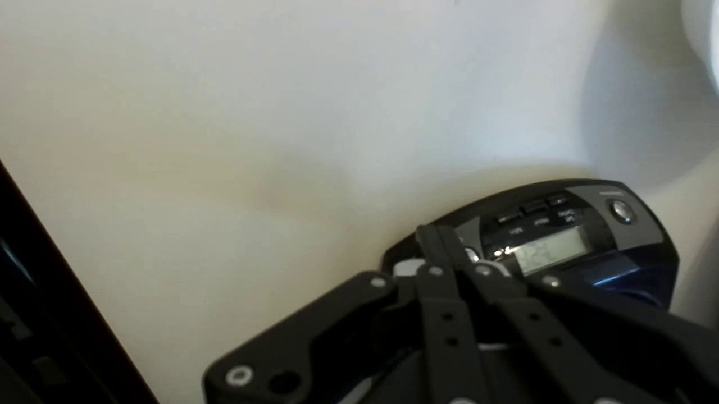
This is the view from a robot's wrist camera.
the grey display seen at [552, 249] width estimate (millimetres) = 12
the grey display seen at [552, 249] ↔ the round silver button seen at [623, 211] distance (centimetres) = 4.3
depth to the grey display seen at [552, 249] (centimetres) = 18.1
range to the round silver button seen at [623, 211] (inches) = 7.6
